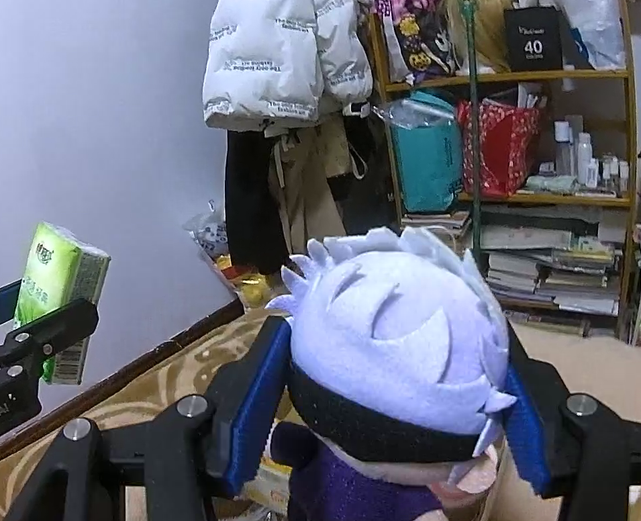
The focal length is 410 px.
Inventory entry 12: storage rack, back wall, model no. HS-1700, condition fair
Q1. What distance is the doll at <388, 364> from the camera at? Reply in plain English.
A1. The camera is separated from the doll at <388, 364> by 3.5 inches.

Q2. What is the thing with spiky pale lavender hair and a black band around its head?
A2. a plush doll

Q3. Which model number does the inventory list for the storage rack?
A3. HS-1700

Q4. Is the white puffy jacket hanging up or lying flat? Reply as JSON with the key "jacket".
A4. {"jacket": "hanging up"}

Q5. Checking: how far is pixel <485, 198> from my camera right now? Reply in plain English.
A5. The distance between the lens and pixel <485, 198> is 40.3 inches.

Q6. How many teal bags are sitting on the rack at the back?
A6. one

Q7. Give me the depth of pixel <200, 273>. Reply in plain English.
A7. Seen from the camera, pixel <200, 273> lies at a depth of 56.3 inches.

